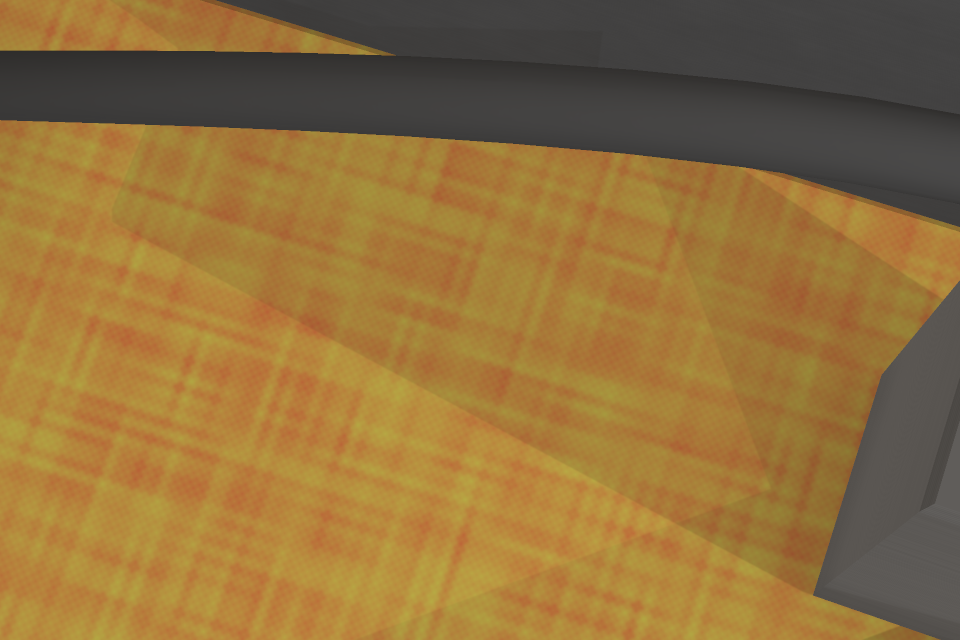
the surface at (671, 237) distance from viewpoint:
53.0 centimeters.
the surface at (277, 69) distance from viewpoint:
36.4 centimeters.
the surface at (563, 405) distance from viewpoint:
51.9 centimeters.
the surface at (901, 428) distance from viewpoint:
44.5 centimeters.
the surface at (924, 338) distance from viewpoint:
45.8 centimeters.
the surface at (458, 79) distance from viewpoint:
34.6 centimeters.
